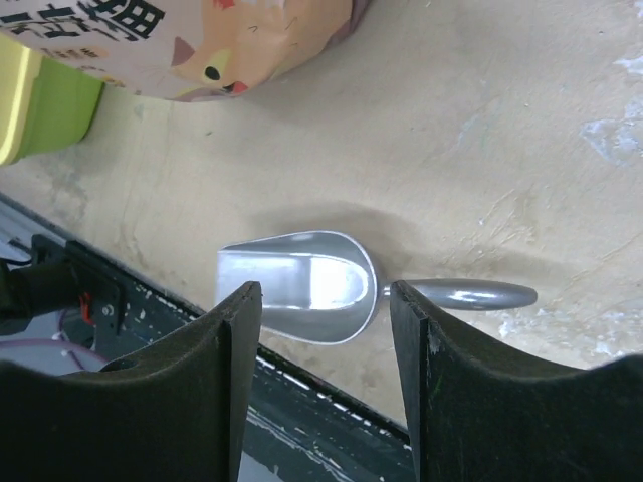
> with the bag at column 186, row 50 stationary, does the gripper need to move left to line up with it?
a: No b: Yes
b
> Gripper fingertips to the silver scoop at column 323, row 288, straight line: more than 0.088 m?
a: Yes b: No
a
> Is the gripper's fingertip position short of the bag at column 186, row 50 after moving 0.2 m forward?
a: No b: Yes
a
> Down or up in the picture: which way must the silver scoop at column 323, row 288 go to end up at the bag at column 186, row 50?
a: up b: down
a
